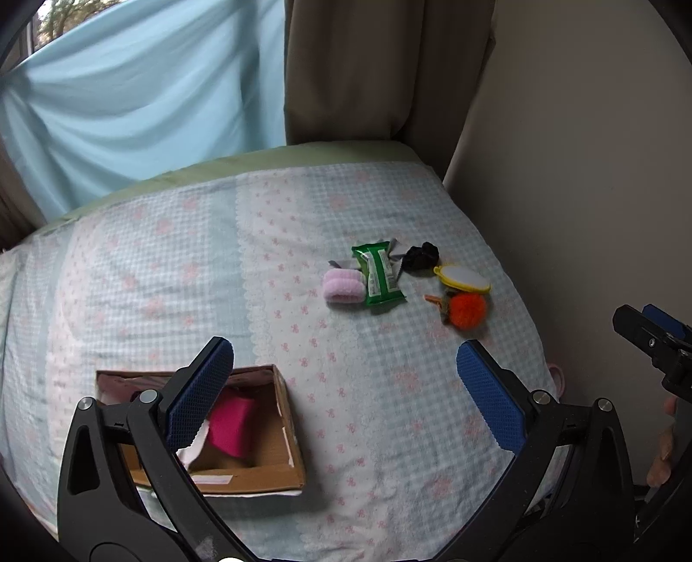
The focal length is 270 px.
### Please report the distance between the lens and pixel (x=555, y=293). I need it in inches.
20.9 inches

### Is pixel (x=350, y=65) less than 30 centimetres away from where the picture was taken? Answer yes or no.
no

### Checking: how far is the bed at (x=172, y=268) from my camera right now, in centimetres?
46.8 centimetres

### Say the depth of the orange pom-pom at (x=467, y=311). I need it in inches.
16.4 inches

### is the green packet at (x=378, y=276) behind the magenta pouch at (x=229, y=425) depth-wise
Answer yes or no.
yes

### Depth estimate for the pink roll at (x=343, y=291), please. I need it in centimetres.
44.0 centimetres

